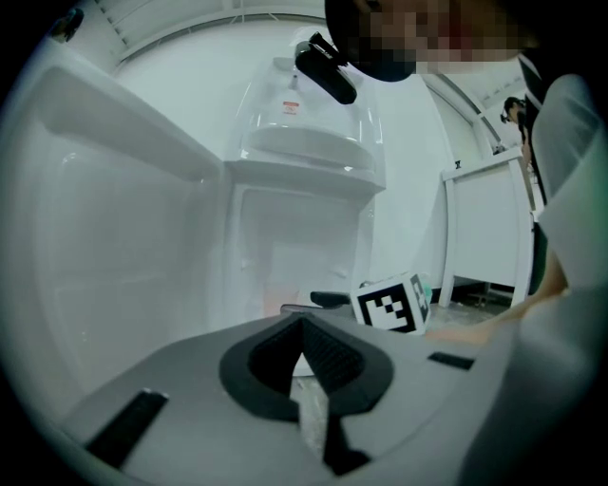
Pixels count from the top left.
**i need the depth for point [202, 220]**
20.2 centimeters.

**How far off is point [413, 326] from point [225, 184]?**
31.5 centimeters.

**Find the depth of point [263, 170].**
22.6 centimeters.

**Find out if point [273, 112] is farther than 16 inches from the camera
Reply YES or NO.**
NO.

